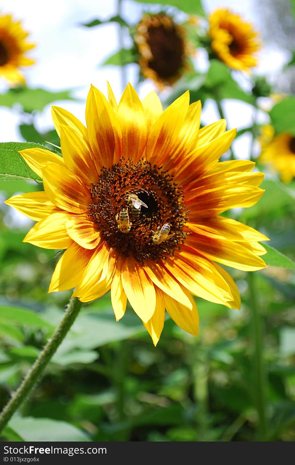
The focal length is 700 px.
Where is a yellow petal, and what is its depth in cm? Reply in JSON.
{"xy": [100, 129], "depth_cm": 37.6}
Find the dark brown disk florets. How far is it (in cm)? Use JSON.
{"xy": [148, 217], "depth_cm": 42.0}
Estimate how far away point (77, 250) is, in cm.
35.8
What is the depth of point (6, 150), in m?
0.350
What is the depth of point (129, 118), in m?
0.388
